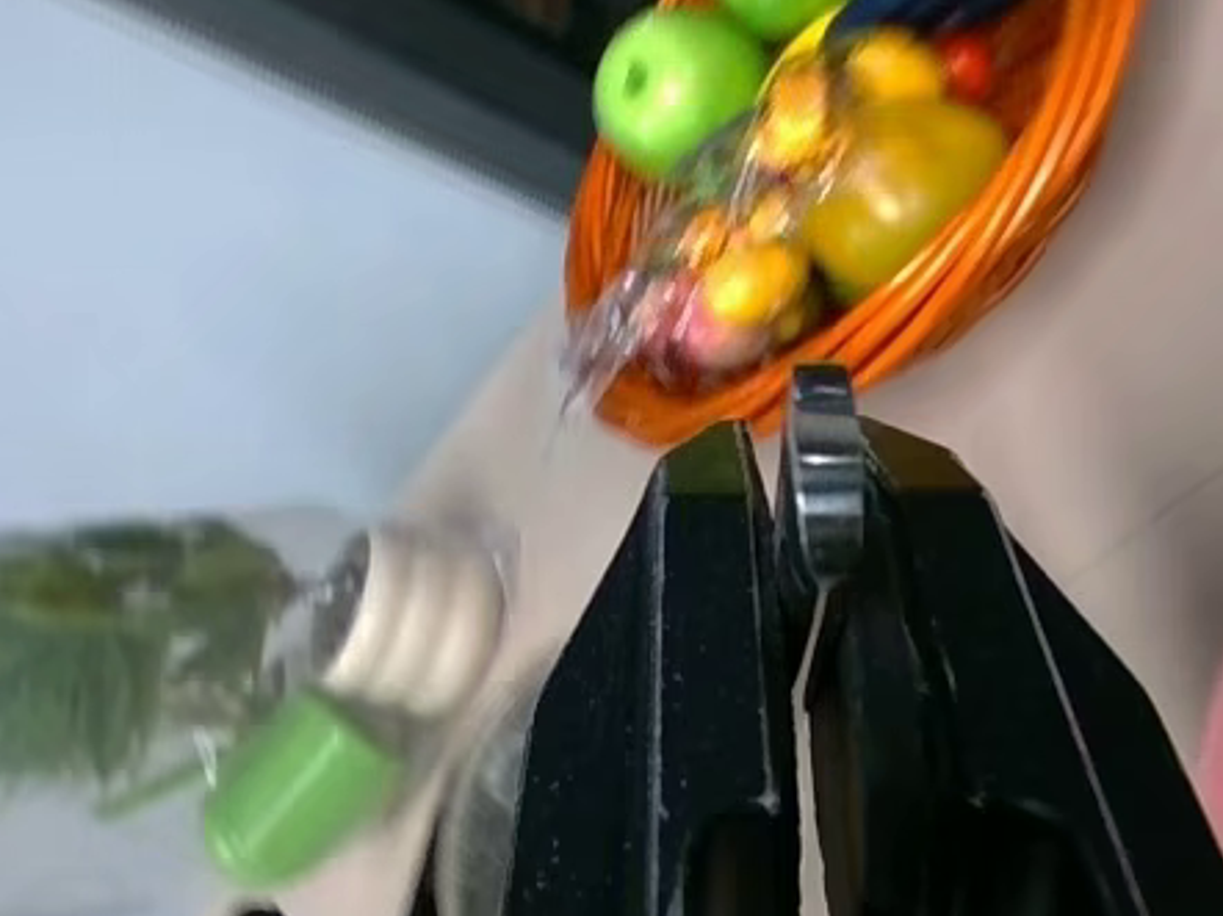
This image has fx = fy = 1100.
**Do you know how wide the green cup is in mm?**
93 millimeters

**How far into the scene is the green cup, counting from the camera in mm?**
521 millimeters

